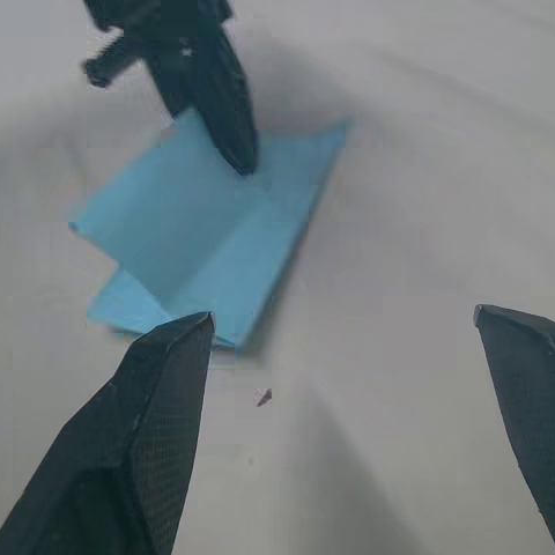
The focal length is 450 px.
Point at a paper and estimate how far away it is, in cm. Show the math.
Position in the image: (201, 237)
Opposite edges: (123, 174), (289, 257)
Apparent size = sqrt((289 - 123)^2 + (257 - 174)^2) = 186 px
Real size: about 7.4 cm
Distance = focal length * real size / apparent size = 450 * 7.4 / 186 = 17.9 cm
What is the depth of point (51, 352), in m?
0.17
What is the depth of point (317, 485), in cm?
12.8
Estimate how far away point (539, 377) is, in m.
0.07
